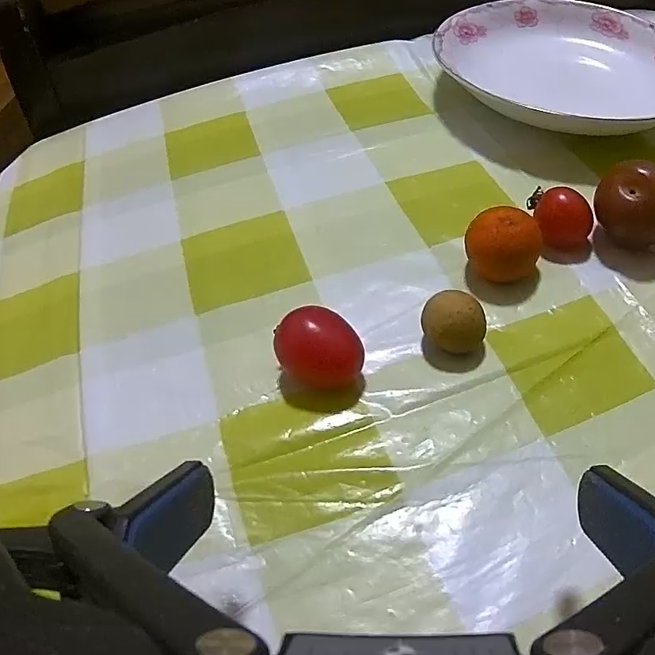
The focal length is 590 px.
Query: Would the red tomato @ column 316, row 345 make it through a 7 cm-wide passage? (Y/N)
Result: Y
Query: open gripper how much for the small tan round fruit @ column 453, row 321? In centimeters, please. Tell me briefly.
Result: The small tan round fruit @ column 453, row 321 has a width of 2.6 cm.
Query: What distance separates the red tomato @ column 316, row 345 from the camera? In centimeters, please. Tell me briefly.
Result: Looking through the camera, the red tomato @ column 316, row 345 is about 21.5 cm away.
